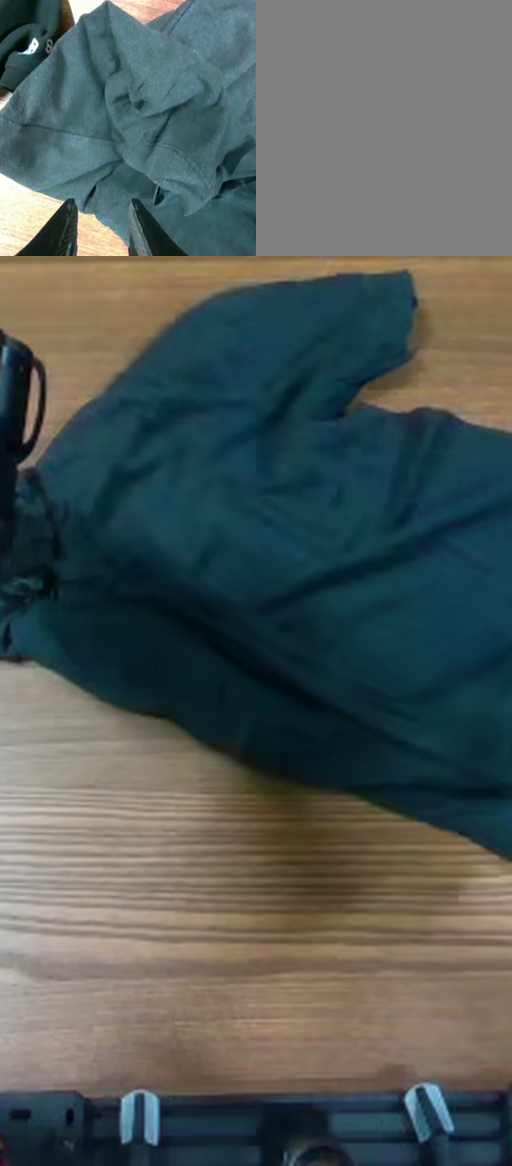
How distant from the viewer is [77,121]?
17.4cm

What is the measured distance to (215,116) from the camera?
18.5 centimetres

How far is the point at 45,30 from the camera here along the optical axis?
0.164 meters

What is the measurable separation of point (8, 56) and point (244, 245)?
9.59 inches

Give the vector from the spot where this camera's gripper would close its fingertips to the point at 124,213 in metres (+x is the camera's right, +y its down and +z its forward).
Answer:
(0.007, 0.037, 0.096)

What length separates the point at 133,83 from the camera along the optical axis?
17.0 centimetres

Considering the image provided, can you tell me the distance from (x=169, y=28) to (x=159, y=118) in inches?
2.64

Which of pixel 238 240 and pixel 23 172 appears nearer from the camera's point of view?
pixel 23 172

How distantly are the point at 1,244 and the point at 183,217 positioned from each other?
0.540 ft

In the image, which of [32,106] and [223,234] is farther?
[223,234]

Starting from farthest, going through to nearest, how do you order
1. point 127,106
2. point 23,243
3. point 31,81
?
point 23,243, point 127,106, point 31,81

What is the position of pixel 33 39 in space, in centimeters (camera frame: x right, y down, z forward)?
(-6.8, -6.4, 16.0)

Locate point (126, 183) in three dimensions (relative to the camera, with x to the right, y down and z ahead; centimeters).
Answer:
(-0.2, 4.5, 19.1)

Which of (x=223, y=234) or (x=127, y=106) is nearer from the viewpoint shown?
(x=127, y=106)

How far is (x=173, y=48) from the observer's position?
0.167 m

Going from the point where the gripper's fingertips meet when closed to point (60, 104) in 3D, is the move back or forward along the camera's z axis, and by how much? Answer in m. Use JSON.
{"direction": "forward", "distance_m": 0.071}

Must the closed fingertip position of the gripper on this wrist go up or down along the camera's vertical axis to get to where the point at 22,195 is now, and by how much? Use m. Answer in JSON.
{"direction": "down", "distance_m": 0.025}

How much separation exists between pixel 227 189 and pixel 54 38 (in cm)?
18.5

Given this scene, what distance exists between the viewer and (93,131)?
0.179 metres

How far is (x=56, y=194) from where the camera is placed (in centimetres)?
18.6

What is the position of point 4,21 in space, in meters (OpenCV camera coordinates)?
(-0.086, -0.074, 0.151)

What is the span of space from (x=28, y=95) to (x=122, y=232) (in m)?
0.134

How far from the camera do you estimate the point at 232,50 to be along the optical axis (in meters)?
0.184

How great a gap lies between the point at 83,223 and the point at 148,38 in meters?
0.160

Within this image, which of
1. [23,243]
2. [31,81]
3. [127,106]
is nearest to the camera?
[31,81]

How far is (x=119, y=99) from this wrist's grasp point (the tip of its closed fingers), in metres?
0.097

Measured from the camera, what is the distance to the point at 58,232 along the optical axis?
6.4cm
